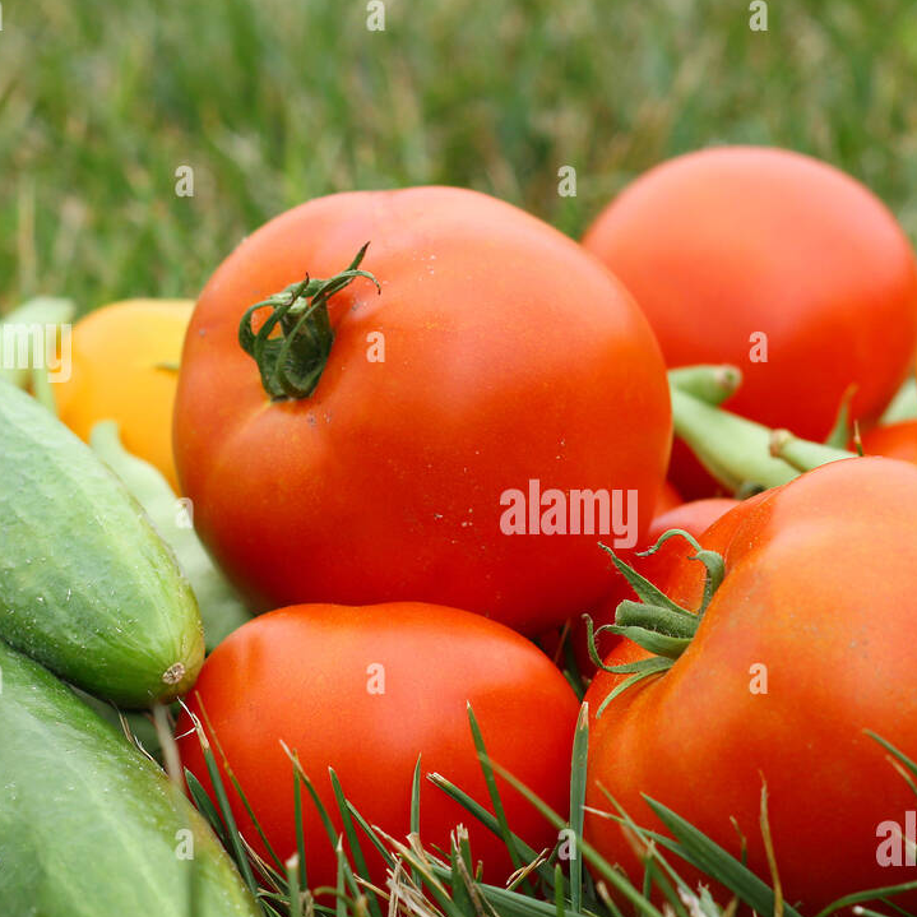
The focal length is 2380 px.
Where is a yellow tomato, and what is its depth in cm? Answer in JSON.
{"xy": [126, 374], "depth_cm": 50.3}
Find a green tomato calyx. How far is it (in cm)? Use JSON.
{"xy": [653, 619], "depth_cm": 37.1}
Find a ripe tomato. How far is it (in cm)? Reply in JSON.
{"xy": [851, 677], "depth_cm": 35.4}
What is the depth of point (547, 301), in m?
0.409
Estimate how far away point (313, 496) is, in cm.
40.7
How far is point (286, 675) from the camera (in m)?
0.396
